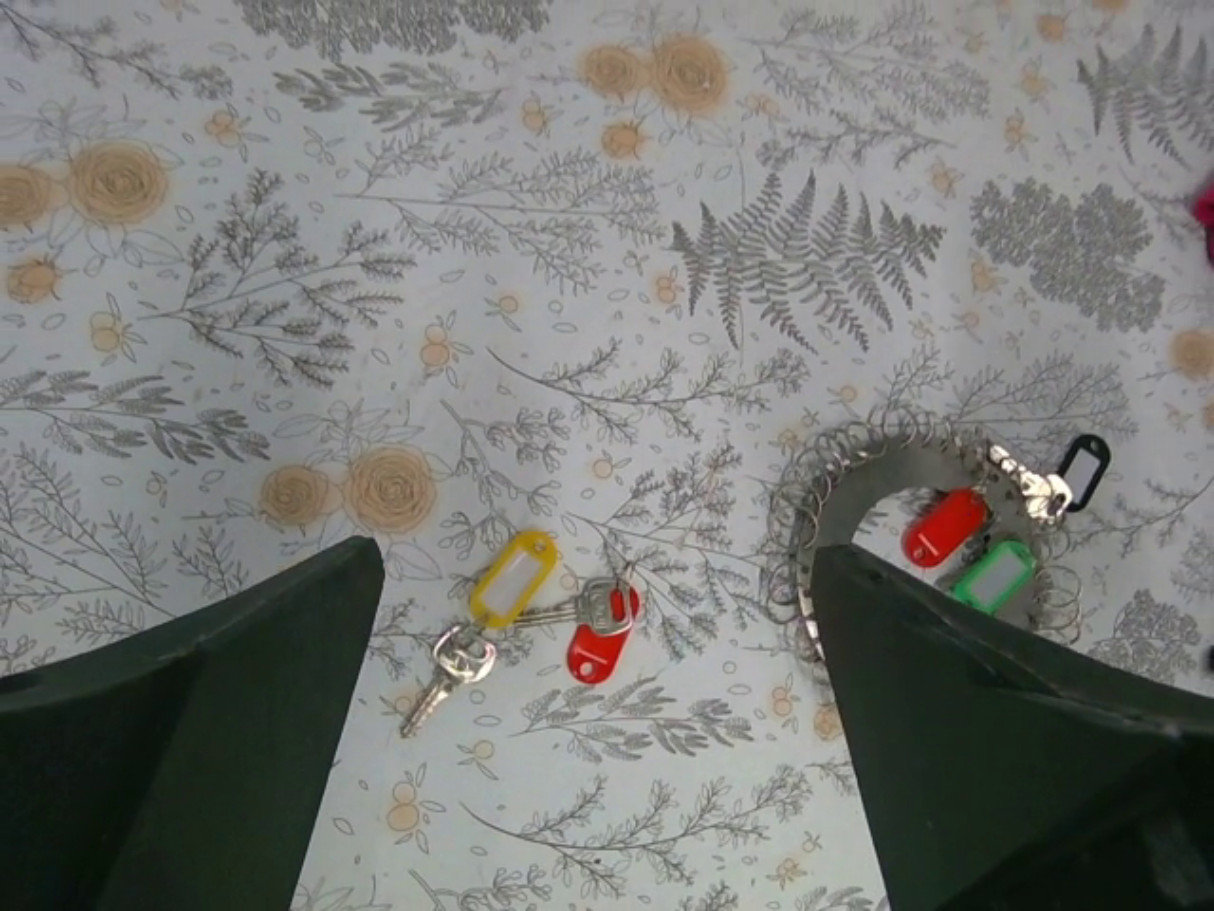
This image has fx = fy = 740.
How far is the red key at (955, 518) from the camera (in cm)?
38.6
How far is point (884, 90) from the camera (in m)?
0.410
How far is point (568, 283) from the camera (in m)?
0.357
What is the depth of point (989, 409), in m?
0.393
